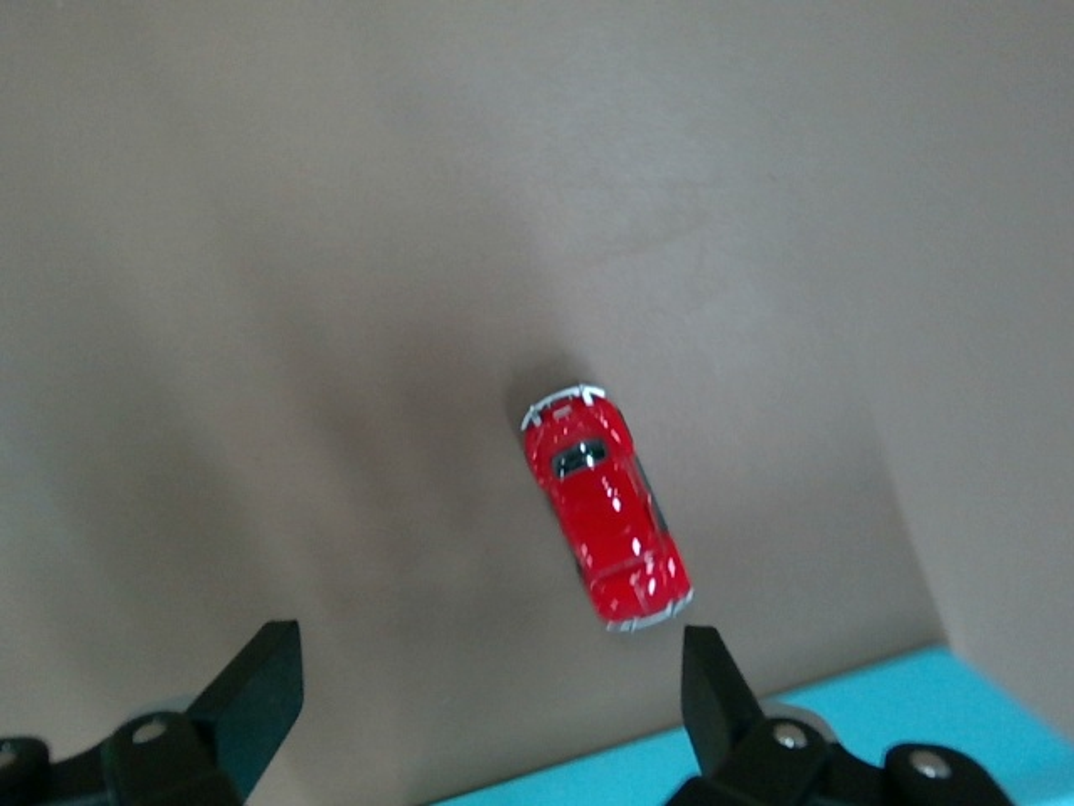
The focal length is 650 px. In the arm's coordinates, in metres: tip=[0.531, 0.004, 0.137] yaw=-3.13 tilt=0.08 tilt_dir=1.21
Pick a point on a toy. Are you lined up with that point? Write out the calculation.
Toy: at (579, 444)
Going straight down, the gripper lands at: (522, 483)
Error right in the picture ≈ 0.024 m
Error up in the picture ≈ 0.027 m
Picture right, in the arm's axes = (cos(yaw), sin(yaw)) = (cos(-3.13), sin(-3.13)) = (-1.000, -0.012)
Picture up, in the arm's axes = (-sin(yaw), cos(yaw)) = (0.012, -1.000)
Move = error right · picture right + error up · picture up = 0.024 · (-1.000, -0.012) + 0.027 · (0.012, -1.000) = (-0.024, -0.027) m
Goal = tip + move = (0.531, 0.004) + (-0.024, -0.027) = (0.507, -0.023) m
Length of the move = √((-0.024)² + (-0.027)²) = 0.036 m
Lined up (within 0.02 m)? 0.036 ≥ 0.02, so no
